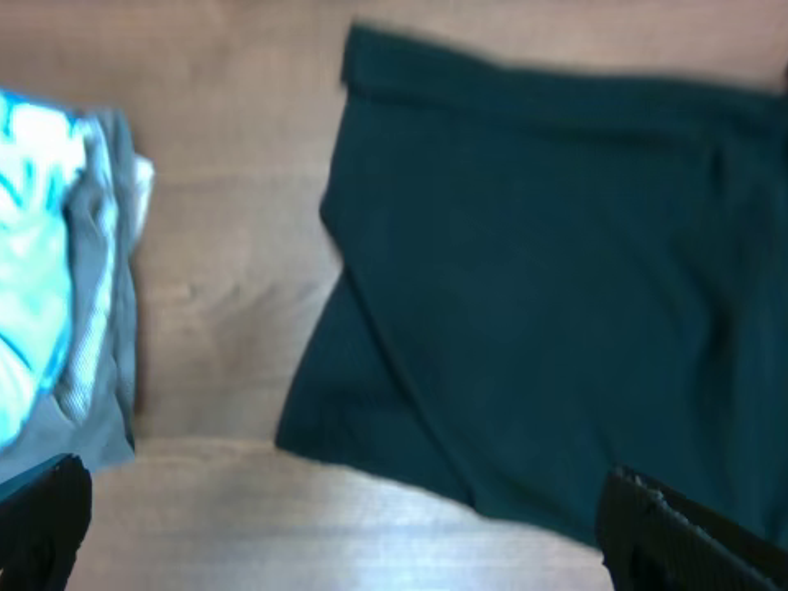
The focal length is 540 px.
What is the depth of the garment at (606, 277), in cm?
44.6
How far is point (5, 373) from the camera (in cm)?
31.1
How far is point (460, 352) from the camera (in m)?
0.428
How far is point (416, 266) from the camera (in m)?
0.435
